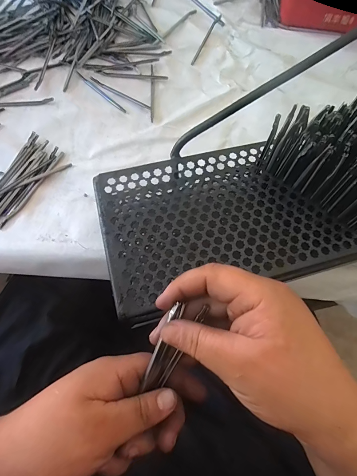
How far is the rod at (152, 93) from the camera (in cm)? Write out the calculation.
Endpoints: (152, 65), (152, 123)
Physical size ≈ 9.3 cm
Size in pixels = 123 - 65 = 58 px
Focal length ≈ 290 px
Distance = focal length * physical size / size in pixels = 290 * 9.3 / 58 = 46.5 cm
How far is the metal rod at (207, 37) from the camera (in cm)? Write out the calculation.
Endpoints: (223, 21), (190, 64)
Physical size ≈ 9.4 cm
Size in pixels = sqrt((223 - 190)^2 + (64 - 21)^2) = 54 px
Distance = focal length * physical size / size in pixels = 290 * 9.4 / 54 = 50.5 cm
